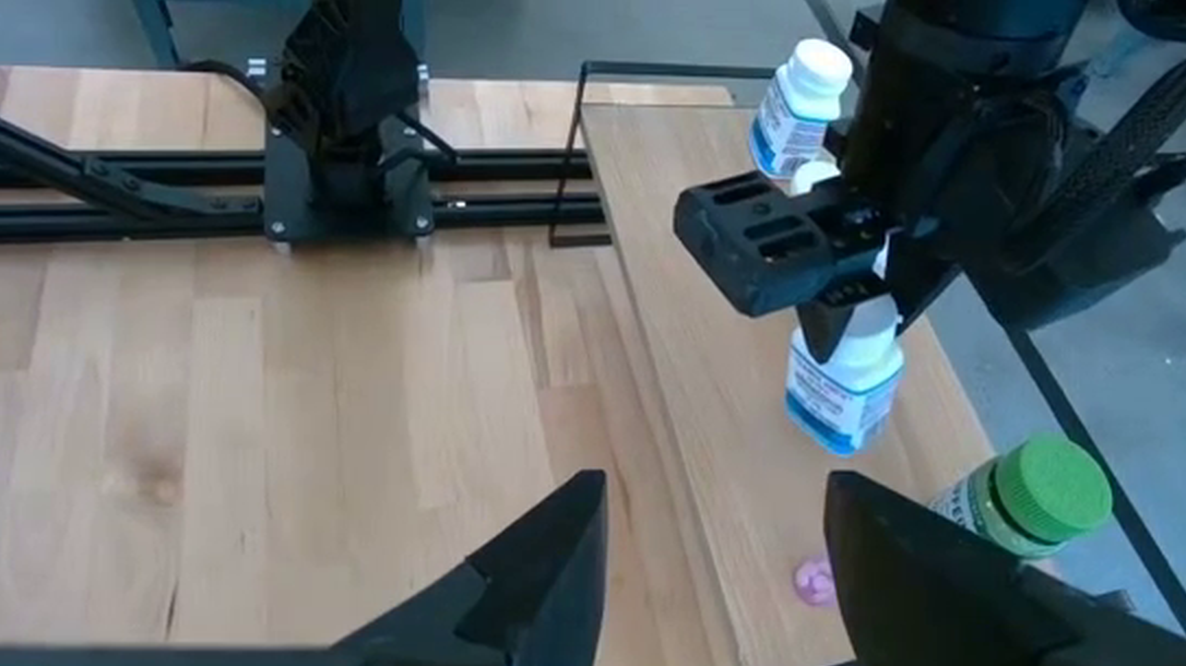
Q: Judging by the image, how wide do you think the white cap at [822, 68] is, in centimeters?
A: 4.1 cm
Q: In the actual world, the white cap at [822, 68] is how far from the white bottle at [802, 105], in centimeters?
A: 2.5 cm
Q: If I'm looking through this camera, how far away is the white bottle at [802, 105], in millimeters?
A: 470 mm
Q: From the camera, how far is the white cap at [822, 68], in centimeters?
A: 45.8 cm
